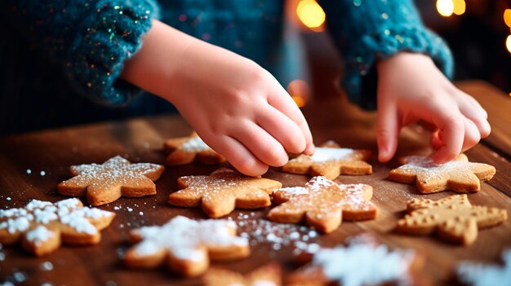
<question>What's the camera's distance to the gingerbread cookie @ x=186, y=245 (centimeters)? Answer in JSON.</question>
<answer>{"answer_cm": 52.0}</answer>
